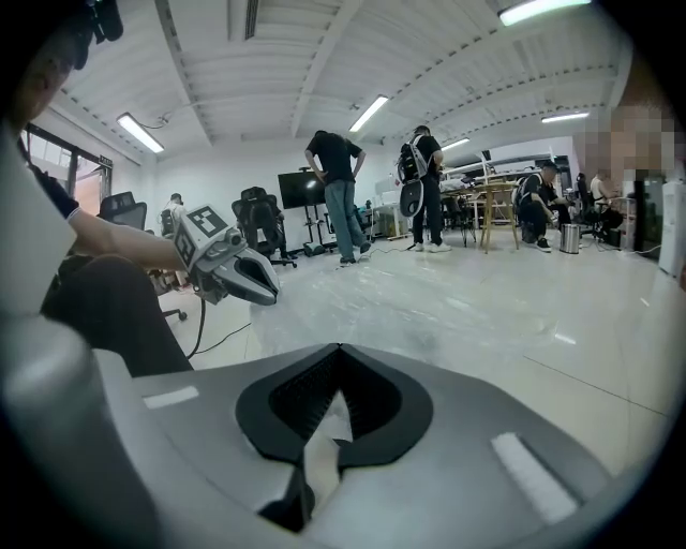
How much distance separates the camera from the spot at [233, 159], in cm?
About 264.1 centimetres.
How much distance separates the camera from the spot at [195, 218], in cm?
About 18.9 centimetres.
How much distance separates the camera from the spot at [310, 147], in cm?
About 156.3 centimetres.
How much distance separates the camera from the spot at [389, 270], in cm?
About 141.0 centimetres.
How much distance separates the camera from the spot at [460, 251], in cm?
About 163.4 centimetres.
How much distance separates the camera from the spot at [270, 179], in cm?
About 306.0 centimetres.
